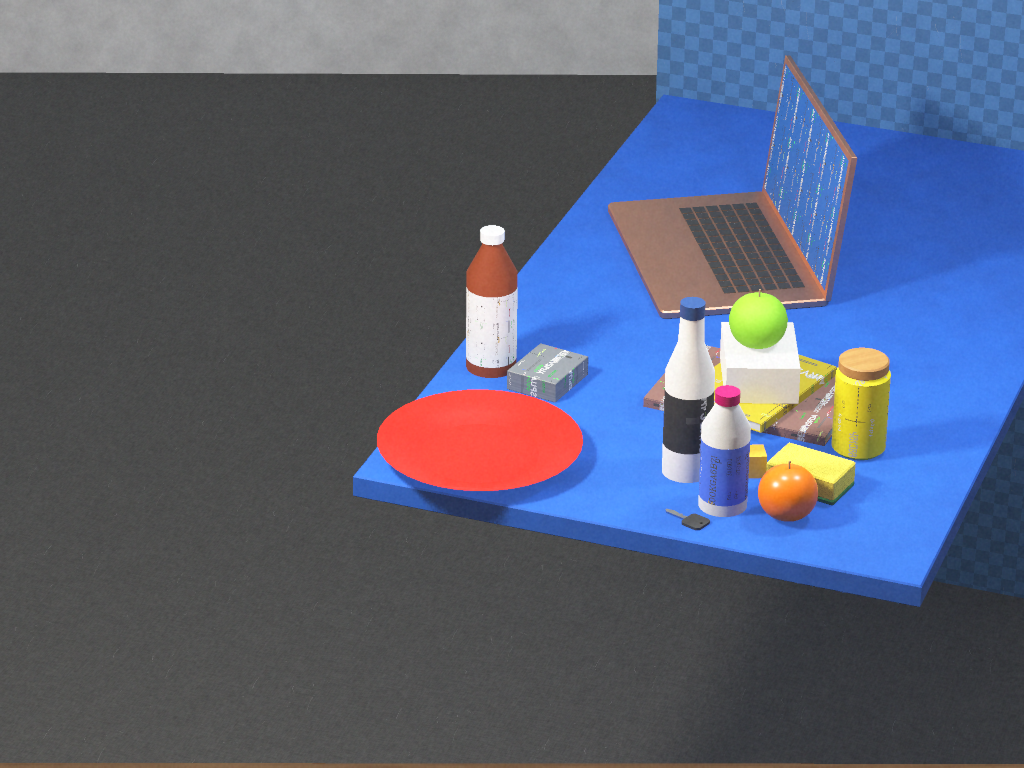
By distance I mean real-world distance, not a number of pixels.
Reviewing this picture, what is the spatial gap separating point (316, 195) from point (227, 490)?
1.115 metres

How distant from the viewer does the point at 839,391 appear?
14.206 ft

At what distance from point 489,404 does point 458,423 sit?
0.051 metres

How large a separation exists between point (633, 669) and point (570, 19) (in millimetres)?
2218

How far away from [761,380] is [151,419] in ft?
5.934

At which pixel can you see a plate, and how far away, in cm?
[479, 440], 438.8 cm

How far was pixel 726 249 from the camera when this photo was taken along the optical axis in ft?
15.884

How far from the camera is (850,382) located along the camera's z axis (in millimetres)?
4312

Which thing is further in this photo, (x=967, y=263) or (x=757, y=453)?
(x=967, y=263)

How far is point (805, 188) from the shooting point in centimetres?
481.1

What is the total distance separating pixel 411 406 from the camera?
442.5 centimetres

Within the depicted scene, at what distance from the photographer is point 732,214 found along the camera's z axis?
4.938 m

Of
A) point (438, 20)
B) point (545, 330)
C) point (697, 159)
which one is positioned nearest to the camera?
point (545, 330)

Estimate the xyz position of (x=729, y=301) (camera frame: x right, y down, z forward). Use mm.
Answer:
(288, -109, 4708)

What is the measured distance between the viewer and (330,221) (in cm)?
665.0

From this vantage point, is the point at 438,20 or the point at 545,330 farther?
the point at 438,20

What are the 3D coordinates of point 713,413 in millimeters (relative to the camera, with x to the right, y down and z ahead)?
(238, 35, 4197)

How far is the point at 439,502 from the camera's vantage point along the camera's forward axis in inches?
168.92

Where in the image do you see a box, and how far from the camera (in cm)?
[547, 372], 449.6 cm
